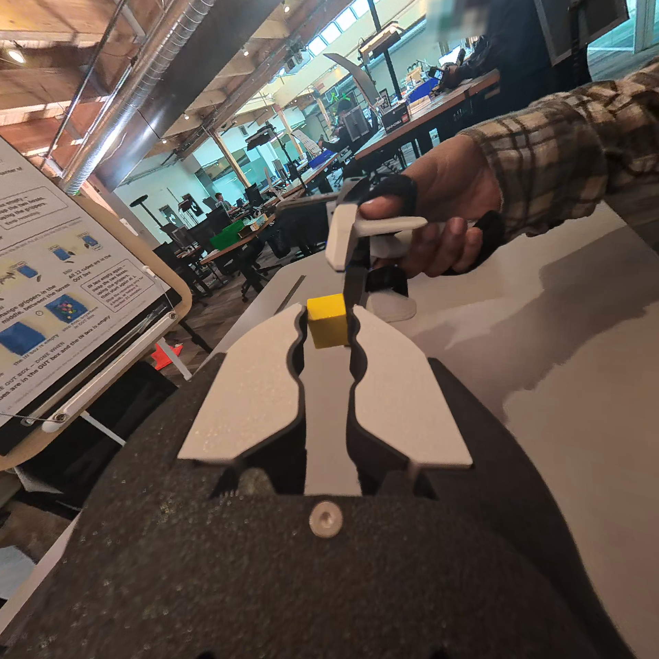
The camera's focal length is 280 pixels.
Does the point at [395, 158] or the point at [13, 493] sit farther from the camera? the point at [395, 158]
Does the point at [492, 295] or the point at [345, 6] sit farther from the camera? the point at [345, 6]
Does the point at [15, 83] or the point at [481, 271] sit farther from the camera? the point at [15, 83]
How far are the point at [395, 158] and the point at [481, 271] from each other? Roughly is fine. roughly 149 inches
